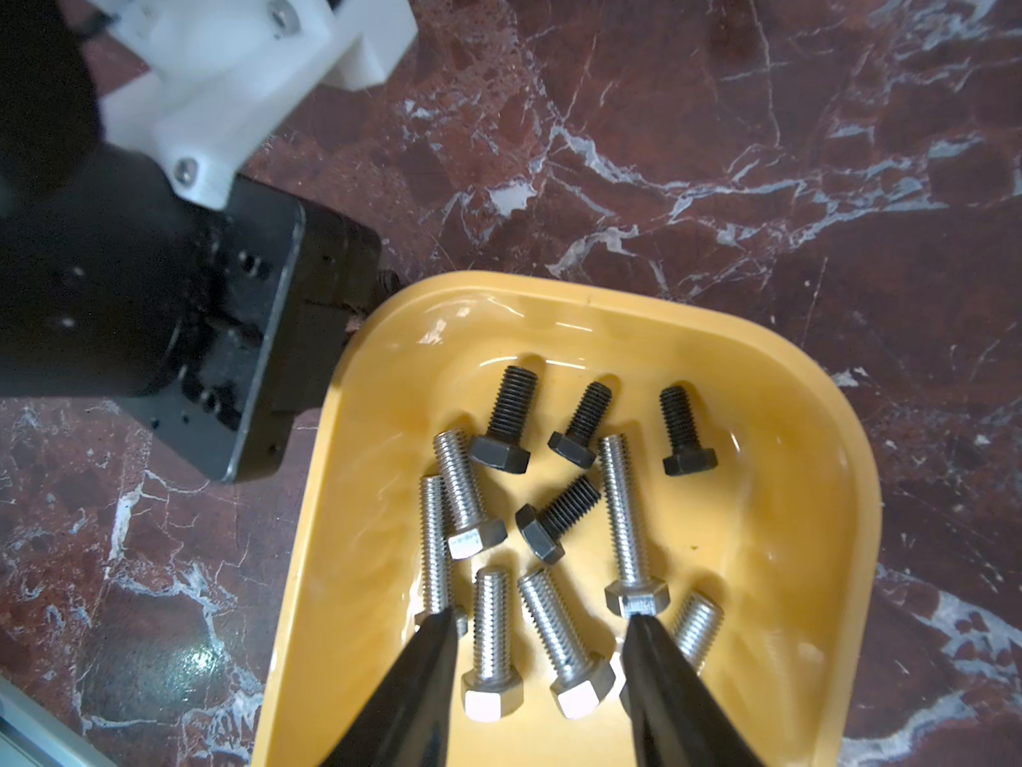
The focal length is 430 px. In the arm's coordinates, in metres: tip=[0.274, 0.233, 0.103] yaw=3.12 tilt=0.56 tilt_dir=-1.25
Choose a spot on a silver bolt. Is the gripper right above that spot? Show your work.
Silver bolt: pixel (583, 682)
Where the gripper would land: (584, 525)
Error right in the image ~ 0.002 m
Error up in the image ~ -0.050 m
Image right, in the arm's axes = (cos(yaw), sin(yaw)) = (cos(3.12), sin(3.12)) = (-1.000, 0.022)
Image up, in the arm's axes = (-sin(yaw), cos(yaw)) = (-0.022, -1.000)
Move = error right * image right + error up * image up = 0.002 * (-1.000, 0.022) + (-0.050) * (-0.022, -1.000) = (-0.001, 0.050) m
Target = tip + move = (0.274, 0.233) + (-0.001, 0.050) = (0.273, 0.283) m
Distance to move = sqrt((-0.001)**2 + 0.050**2) = 0.050 m
Lined up (within 0.02 m)? 0.050 >= 0.02, so no
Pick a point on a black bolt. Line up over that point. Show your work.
Black bolt: pixel (690, 459)
Where the gripper would land: (584, 525)
Error right in the image ~ 0.042 m
Error up in the image ~ 0.029 m
Image right, in the arm's axes = (cos(yaw), sin(yaw)) = (cos(3.12), sin(3.12)) = (-1.000, 0.022)
Image up, in the arm's axes = (-sin(yaw), cos(yaw)) = (-0.022, -1.000)
Move = error right * image right + error up * image up = 0.042 * (-1.000, 0.022) + 0.029 * (-0.022, -1.000) = (-0.043, -0.028) m
Target = tip + move = (0.274, 0.233) + (-0.043, -0.028) = (0.231, 0.205) m
Distance to move = sqrt((-0.043)**2 + (-0.028)**2) = 0.051 m
Lined up to begin with (within 0.02 m)? 0.051 >= 0.02, so no
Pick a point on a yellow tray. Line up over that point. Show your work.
Yellow tray: pixel (762, 528)
Where the gripper would land: (584, 525)
Error right in the image ~ 0.068 m
Error up in the image ~ 0.005 m
Image right, in the arm's axes = (cos(yaw), sin(yaw)) = (cos(3.12), sin(3.12)) = (-1.000, 0.022)
Image up, in the arm's axes = (-sin(yaw), cos(yaw)) = (-0.022, -1.000)
Move = error right * image right + error up * image up = 0.068 * (-1.000, 0.022) + 0.005 * (-0.022, -1.000) = (-0.068, -0.004) m
Target = tip + move = (0.274, 0.233) + (-0.068, -0.004) = (0.206, 0.229) m
Distance to move = sqrt((-0.068)**2 + (-0.004)**2) = 0.068 m
Lined up to begin with (within 0.02 m)? 0.068 >= 0.02, so no
